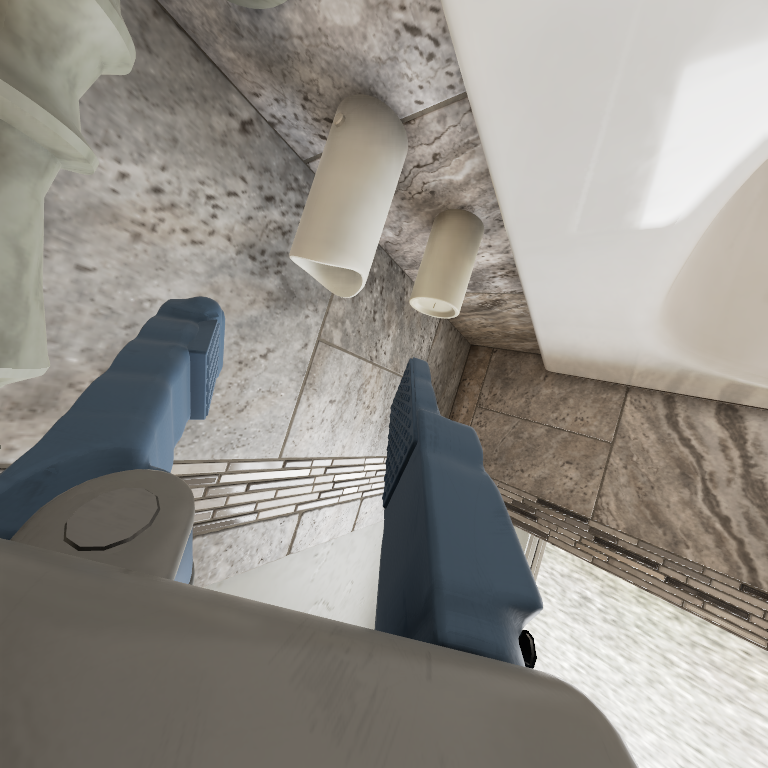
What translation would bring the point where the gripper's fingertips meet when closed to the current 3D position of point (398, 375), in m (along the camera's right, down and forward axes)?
(0.024, -0.018, 0.460)

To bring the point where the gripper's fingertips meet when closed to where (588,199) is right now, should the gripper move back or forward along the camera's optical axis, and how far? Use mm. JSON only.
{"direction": "forward", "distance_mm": 70}

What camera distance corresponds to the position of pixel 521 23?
0.134m

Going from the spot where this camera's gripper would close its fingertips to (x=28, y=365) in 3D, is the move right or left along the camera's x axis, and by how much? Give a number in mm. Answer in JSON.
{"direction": "left", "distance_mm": 161}

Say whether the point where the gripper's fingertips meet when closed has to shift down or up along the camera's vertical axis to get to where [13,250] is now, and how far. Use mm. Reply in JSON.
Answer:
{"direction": "up", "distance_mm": 53}

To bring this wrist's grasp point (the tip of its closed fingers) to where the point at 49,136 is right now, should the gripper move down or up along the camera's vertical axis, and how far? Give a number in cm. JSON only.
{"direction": "up", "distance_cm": 9.9}

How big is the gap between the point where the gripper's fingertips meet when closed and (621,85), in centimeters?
19.7

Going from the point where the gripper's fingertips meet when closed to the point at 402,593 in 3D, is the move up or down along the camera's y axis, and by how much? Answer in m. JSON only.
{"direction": "down", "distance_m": 0.042}

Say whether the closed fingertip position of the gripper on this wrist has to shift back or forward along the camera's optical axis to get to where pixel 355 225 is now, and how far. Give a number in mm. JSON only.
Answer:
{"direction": "forward", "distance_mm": 92}

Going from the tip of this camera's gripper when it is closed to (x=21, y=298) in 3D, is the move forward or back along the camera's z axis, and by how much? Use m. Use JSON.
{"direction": "back", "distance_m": 0.030}

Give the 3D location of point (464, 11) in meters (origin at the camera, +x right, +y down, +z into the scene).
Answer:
(0.040, -0.186, 0.136)

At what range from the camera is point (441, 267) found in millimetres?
330

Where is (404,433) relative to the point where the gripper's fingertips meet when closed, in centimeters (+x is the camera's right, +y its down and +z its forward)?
(-0.1, 1.7, -5.5)

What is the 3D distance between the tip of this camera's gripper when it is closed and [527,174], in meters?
0.201

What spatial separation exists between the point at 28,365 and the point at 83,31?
14.1 centimetres

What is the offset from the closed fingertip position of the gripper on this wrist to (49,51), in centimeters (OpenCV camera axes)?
(-14.0, -13.1, -3.6)

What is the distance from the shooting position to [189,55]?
0.772 feet

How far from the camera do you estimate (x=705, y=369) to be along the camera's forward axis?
1.474 feet
